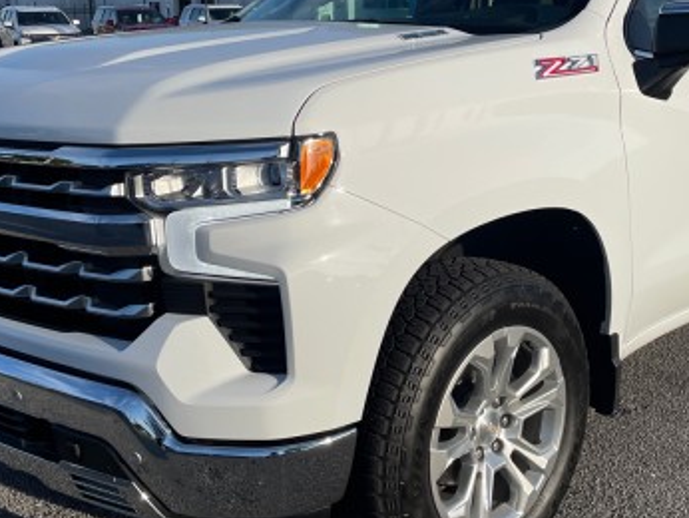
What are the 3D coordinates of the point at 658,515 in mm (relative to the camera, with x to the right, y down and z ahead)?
(1023, 837, 3284)

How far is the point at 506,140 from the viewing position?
271cm

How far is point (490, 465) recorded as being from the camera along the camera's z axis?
114 inches

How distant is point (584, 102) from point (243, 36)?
3.63 ft

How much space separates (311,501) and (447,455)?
17.8 inches

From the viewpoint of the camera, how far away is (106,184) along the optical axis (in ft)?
7.88

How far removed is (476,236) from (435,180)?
14.3 inches

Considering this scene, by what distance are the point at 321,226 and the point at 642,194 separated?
1.27 meters

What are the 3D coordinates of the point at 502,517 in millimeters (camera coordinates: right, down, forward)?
(456, 742, 2934)

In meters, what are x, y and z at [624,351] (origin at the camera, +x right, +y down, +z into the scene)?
(0.91, 0.30, 3.29)

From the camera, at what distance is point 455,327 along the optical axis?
2.57m

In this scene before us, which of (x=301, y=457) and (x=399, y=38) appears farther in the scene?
(x=399, y=38)

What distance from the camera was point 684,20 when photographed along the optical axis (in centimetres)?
292

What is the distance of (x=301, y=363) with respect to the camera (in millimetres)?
2351

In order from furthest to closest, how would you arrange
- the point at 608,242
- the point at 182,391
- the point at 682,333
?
the point at 682,333
the point at 608,242
the point at 182,391

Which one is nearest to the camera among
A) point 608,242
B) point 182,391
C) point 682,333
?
point 182,391

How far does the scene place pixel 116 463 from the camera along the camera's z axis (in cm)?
249

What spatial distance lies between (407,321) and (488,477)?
618mm

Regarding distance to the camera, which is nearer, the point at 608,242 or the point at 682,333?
the point at 608,242

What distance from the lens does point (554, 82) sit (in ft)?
9.36

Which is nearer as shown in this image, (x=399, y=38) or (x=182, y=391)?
(x=182, y=391)

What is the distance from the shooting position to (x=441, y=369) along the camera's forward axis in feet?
8.40

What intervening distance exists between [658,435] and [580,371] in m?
1.03
